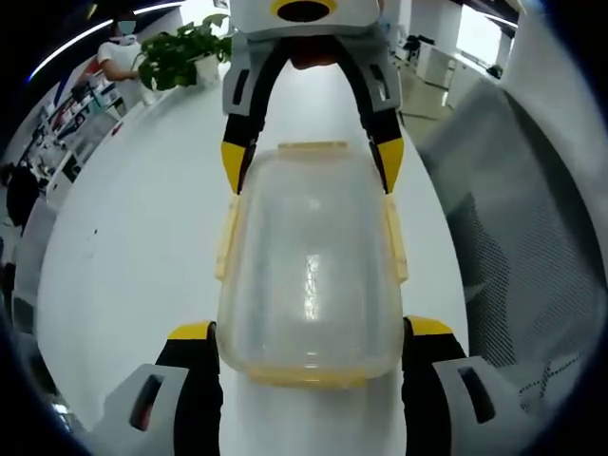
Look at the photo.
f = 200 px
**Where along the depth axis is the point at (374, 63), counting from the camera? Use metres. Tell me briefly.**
It's about 0.096 m away.

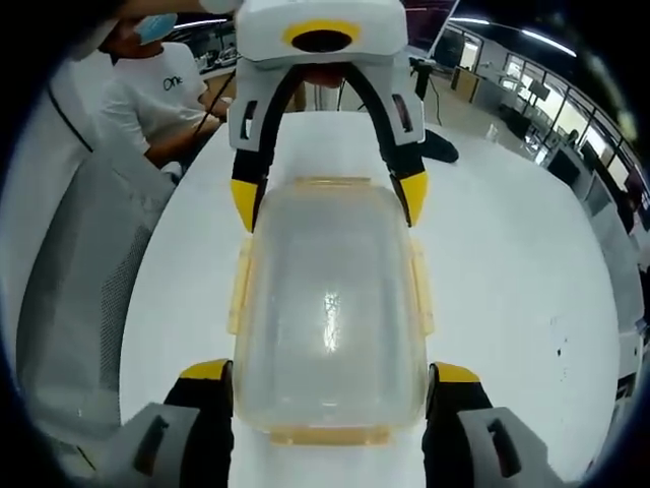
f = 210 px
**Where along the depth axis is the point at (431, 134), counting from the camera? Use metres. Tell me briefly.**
It's about 0.295 m away.

